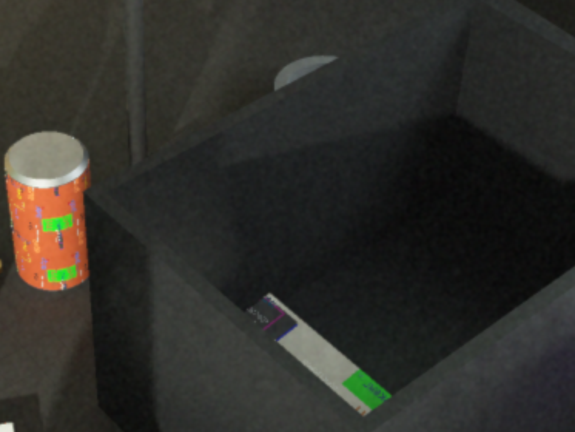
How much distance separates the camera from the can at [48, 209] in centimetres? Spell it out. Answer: One hundred five centimetres
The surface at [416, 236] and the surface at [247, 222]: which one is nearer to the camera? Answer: The surface at [247, 222]
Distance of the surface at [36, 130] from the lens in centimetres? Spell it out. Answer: One hundred twenty-seven centimetres
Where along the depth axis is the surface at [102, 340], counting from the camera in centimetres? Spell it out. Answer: Ninety-seven centimetres
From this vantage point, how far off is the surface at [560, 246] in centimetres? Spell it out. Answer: One hundred twelve centimetres
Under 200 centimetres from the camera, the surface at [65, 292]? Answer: Yes
